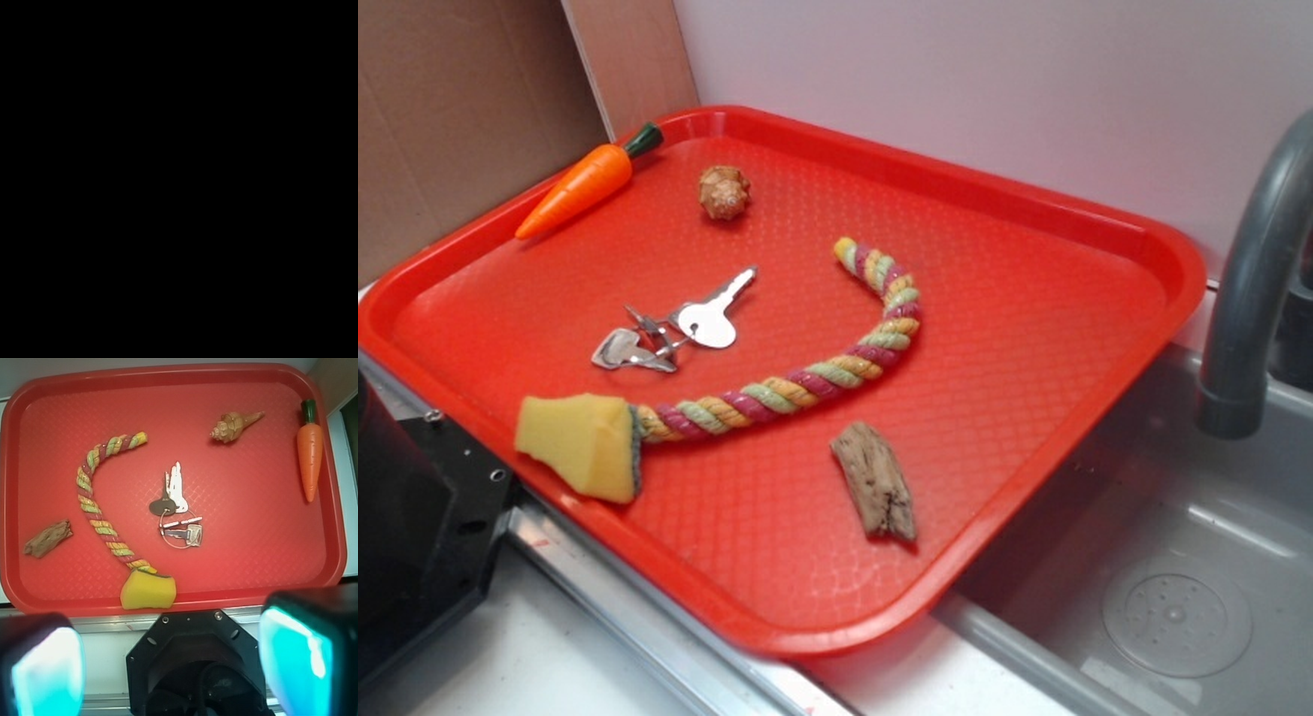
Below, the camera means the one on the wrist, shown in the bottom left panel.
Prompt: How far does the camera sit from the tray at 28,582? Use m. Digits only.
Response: 0.283

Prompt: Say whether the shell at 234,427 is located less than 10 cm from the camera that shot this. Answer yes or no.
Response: No.

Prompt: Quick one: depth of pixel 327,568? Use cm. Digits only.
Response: 28.9

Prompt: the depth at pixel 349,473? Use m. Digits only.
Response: 0.308

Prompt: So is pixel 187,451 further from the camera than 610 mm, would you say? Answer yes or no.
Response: No.

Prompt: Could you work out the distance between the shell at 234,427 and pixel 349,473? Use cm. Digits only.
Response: 16.4

